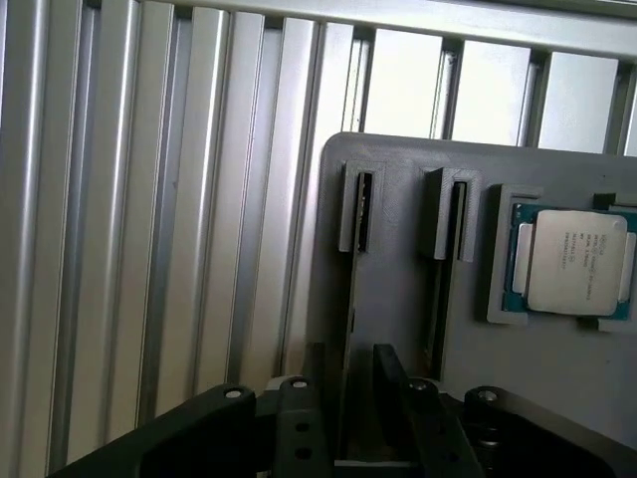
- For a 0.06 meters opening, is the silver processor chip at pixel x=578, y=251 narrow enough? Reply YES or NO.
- YES
